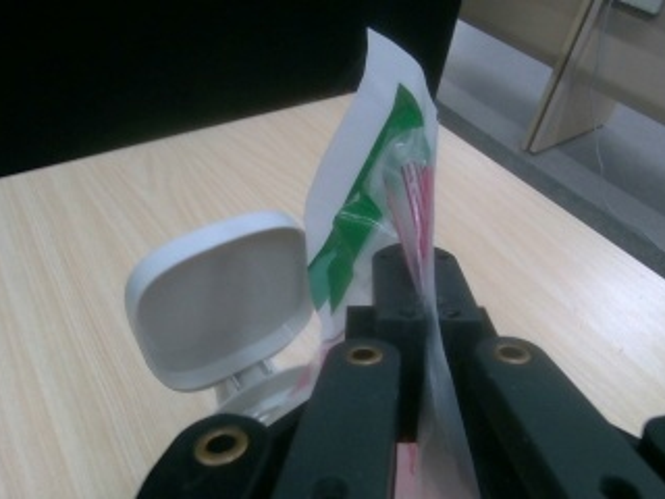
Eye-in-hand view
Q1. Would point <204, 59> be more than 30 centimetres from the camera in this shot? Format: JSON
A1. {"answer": true}

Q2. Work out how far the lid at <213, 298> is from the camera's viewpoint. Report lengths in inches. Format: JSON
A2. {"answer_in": 6.7}

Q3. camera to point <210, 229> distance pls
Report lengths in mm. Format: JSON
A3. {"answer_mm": 158}

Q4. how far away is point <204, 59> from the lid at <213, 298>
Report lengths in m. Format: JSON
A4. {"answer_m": 0.683}

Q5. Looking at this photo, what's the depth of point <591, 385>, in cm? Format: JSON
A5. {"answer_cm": 32.8}

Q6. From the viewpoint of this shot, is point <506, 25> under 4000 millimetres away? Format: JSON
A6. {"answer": true}

